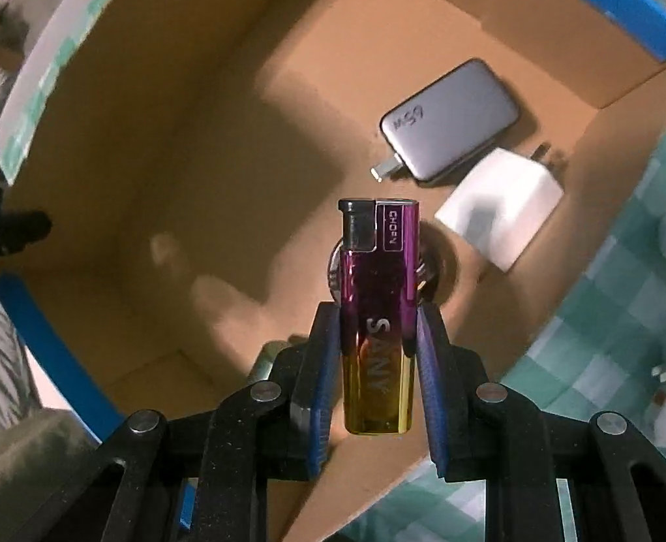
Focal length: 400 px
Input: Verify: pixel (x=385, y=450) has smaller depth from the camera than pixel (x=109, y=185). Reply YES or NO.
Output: YES
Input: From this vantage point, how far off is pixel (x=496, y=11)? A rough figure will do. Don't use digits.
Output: one hundred seventy-two millimetres
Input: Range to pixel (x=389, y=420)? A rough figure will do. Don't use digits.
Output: one hundred twenty-two millimetres
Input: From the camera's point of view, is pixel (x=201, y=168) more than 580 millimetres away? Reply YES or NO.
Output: NO
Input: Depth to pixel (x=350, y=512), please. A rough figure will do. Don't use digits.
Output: one hundred forty millimetres
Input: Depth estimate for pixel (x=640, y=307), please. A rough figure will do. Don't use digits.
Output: two hundred one millimetres
